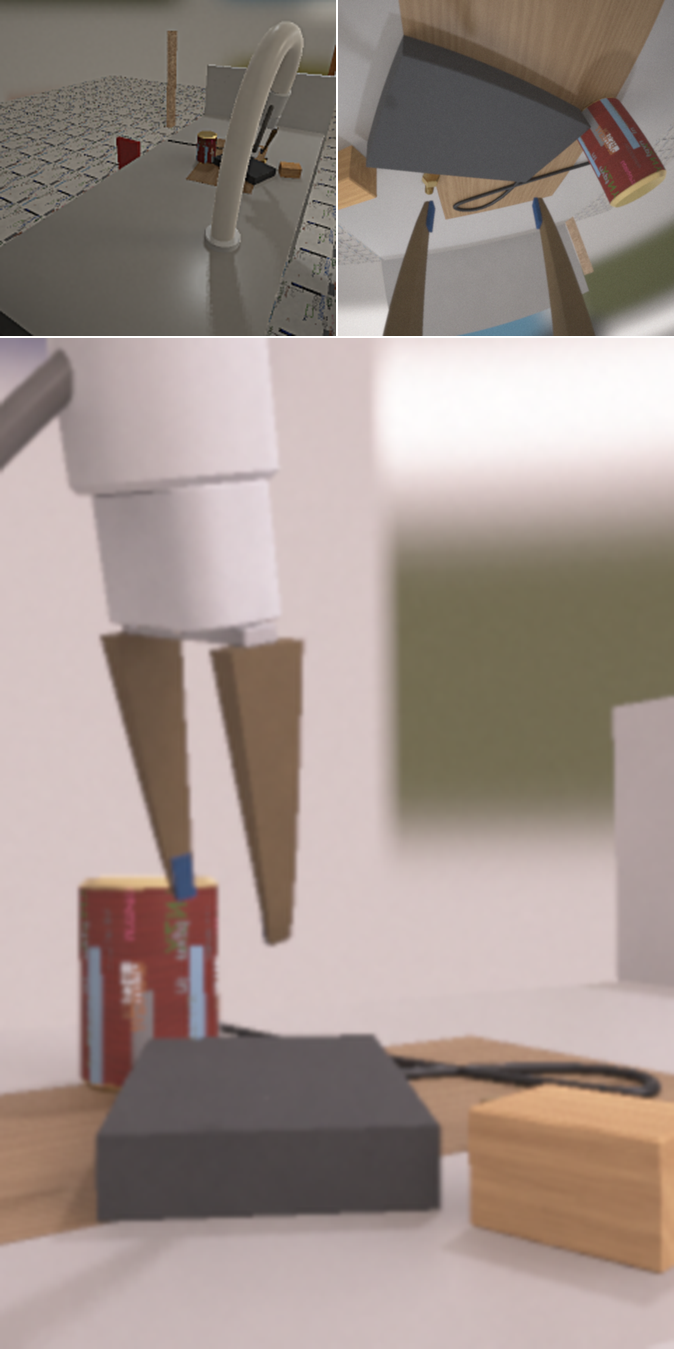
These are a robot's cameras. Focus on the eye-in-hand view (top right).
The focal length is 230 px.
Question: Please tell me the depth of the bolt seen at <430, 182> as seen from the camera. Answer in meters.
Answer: Approximately 0.251 meters

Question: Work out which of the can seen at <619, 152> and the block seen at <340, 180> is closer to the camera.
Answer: The block

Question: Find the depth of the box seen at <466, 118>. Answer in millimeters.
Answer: Approximately 168 millimeters

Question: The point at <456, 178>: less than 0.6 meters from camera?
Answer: Yep

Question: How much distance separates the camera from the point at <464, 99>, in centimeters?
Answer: Approximately 15.1 centimeters

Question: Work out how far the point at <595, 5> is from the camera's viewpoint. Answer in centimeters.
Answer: Approximately 13.9 centimeters

